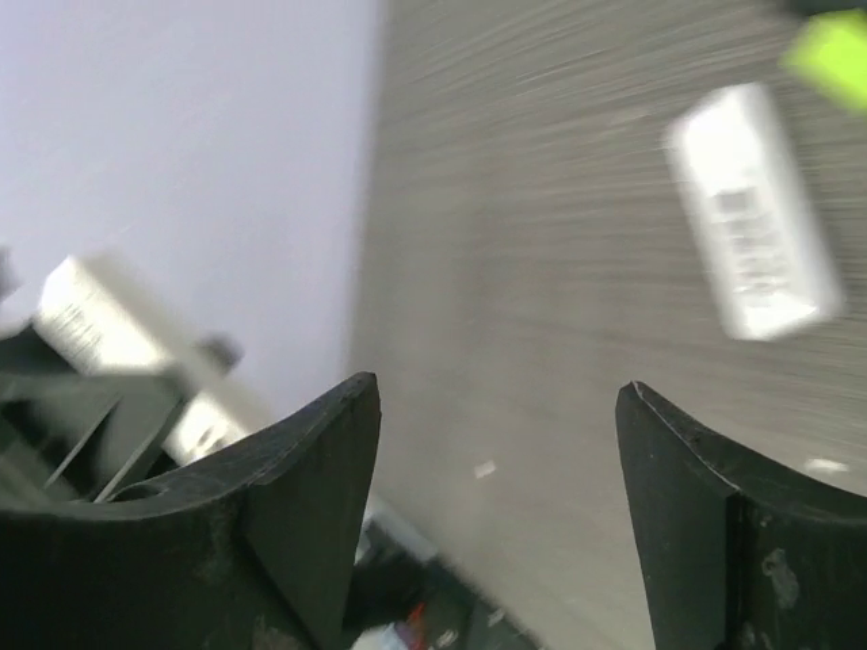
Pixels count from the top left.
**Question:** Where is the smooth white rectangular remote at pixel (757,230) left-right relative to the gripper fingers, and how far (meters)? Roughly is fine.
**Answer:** It comes to 0.12 m to the right.

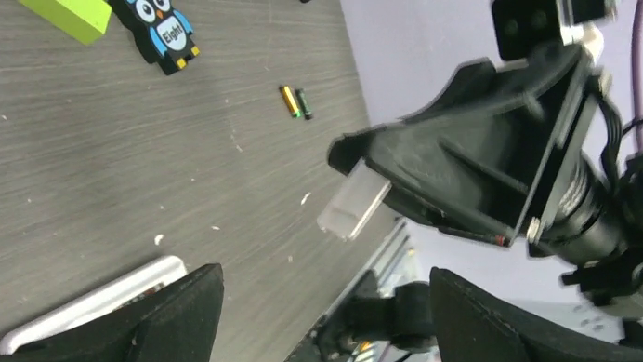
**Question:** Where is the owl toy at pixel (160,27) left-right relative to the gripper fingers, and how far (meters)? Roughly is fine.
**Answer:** It comes to 0.14 m to the left.

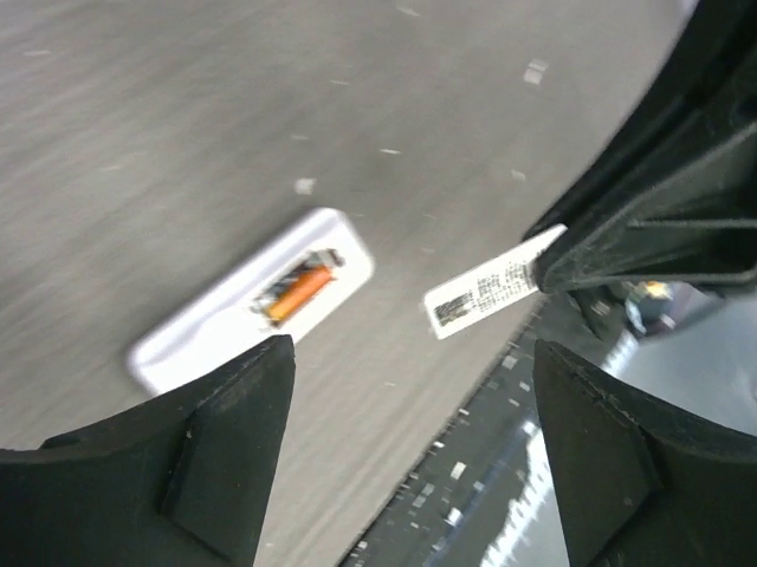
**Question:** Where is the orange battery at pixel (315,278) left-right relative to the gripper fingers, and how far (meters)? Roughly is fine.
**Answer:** It comes to 0.05 m to the left.

